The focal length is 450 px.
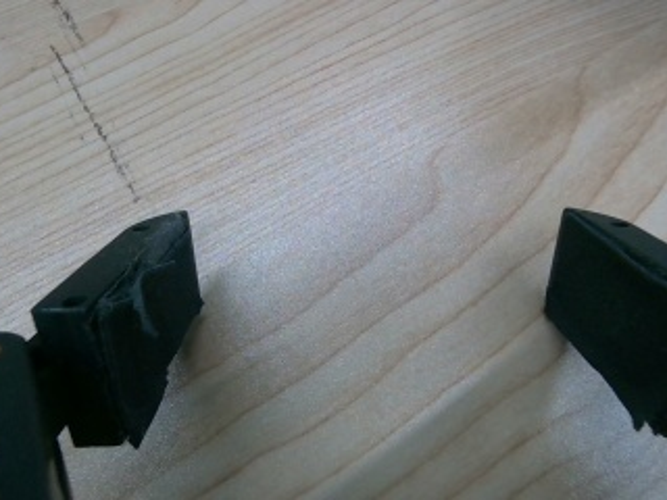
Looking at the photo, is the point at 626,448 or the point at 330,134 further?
the point at 330,134

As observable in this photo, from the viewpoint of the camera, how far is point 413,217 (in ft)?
0.363

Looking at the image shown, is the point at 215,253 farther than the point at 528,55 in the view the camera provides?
No

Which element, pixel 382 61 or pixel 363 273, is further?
pixel 382 61

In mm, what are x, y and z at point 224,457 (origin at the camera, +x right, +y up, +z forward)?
(-22, -41, 90)

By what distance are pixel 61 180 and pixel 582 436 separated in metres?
0.135

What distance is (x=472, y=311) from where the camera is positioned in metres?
0.101

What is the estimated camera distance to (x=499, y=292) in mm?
102

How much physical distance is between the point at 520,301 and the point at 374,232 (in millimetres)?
37

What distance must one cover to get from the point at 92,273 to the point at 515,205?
94 mm

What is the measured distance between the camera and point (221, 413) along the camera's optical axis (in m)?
0.093

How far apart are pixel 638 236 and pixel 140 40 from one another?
140mm

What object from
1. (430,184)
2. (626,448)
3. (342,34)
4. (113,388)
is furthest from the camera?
(342,34)

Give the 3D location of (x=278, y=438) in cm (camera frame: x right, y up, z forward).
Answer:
(-1.1, -3.8, 9.1)

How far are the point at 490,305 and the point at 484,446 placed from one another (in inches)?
1.18

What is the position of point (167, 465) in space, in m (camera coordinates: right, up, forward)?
(-0.033, -0.043, 0.089)

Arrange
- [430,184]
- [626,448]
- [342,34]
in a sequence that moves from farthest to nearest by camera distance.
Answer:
[342,34], [430,184], [626,448]

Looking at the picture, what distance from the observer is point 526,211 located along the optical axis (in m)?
0.111

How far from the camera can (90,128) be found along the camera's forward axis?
0.123 m

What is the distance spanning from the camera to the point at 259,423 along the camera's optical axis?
0.302ft

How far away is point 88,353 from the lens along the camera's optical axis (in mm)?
63

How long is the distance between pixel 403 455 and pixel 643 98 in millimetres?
117

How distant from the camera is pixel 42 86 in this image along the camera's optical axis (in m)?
0.130
